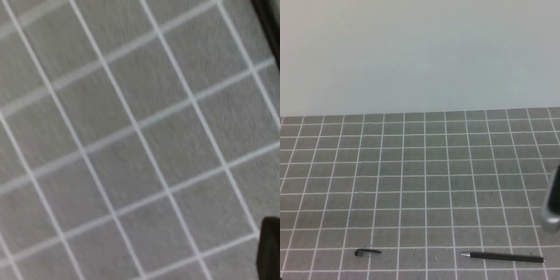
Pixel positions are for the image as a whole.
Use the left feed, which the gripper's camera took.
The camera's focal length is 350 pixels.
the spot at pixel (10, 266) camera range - 8.5 inches
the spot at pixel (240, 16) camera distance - 8.1 inches
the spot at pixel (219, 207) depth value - 8.3 inches
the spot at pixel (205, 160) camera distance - 8.3 inches
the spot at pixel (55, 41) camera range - 8.4 inches
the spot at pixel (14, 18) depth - 8.2 inches
